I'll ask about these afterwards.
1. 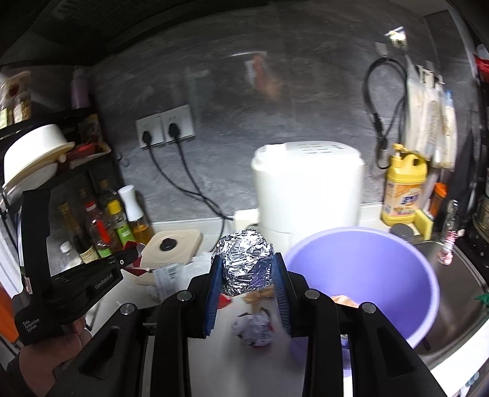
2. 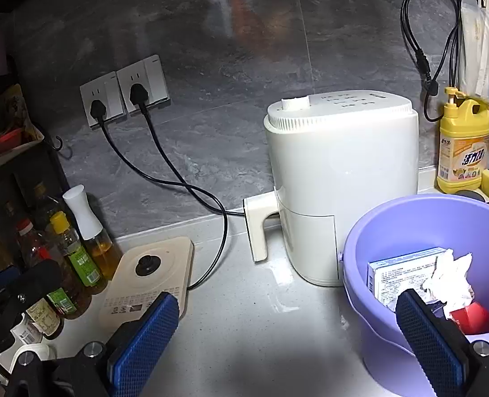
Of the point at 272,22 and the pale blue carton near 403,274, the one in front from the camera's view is the pale blue carton near 403,274.
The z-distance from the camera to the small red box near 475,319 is 0.19 metres.
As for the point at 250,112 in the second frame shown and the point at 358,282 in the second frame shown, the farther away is the point at 250,112 in the second frame shown.
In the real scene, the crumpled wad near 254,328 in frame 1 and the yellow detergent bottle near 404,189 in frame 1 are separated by 0.51 metres, point to point.
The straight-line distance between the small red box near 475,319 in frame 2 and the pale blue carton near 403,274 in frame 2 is 0.10 metres.
